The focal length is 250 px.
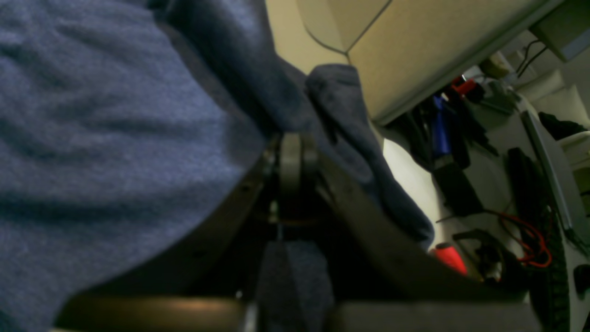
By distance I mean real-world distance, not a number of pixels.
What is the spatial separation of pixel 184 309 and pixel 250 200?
1.64 inches

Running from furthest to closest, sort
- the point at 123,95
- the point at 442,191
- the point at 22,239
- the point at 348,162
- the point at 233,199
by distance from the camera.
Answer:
the point at 442,191 > the point at 348,162 > the point at 123,95 > the point at 22,239 > the point at 233,199

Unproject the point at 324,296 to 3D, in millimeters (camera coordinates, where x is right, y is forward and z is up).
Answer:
(20, 175, -91)

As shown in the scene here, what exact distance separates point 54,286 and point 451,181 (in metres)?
0.372

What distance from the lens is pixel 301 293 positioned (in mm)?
168

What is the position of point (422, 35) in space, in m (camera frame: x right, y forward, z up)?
(0.123, 0.244, 0.127)

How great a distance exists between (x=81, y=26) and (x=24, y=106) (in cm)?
6.8

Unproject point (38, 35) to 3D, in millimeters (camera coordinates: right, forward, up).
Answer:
(-151, 145, 77)

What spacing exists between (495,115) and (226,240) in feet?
2.352

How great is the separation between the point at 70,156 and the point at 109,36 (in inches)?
3.60

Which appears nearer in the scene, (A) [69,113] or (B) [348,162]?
(A) [69,113]

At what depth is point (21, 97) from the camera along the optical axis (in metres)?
0.129

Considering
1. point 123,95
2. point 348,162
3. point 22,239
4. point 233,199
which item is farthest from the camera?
point 348,162

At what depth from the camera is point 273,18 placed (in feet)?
0.935

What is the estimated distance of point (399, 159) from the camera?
0.305 meters

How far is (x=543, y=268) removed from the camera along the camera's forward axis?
1.108ft

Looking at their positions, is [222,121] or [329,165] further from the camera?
[222,121]

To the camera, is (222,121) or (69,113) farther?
(222,121)

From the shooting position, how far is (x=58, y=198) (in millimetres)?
121

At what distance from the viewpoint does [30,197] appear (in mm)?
116

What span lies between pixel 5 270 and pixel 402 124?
35.3 centimetres

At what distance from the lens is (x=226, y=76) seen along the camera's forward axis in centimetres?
20.8

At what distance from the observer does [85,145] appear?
0.136 m
